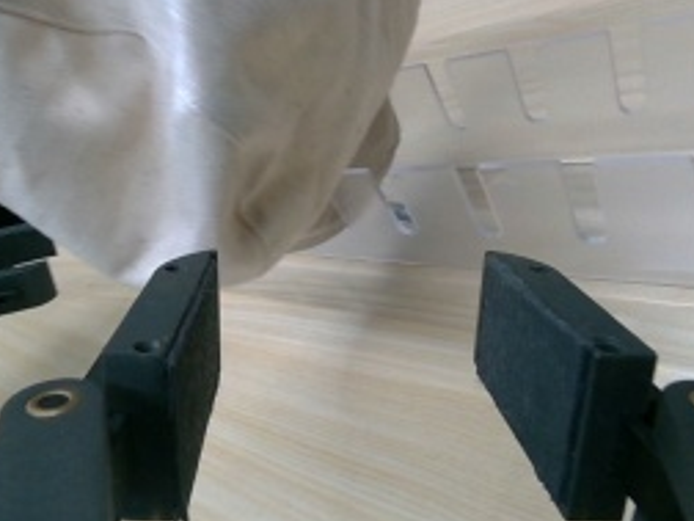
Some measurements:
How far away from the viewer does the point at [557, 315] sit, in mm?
I'd say 81 mm.

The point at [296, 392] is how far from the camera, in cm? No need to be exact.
Estimated at 28 cm.

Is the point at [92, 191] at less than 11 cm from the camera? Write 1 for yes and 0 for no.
0

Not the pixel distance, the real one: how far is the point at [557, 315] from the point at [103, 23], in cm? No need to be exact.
Around 13 cm, point to point.

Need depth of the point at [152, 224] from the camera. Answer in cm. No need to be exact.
Close to 16 cm.

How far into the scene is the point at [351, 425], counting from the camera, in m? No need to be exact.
0.26 m or so.

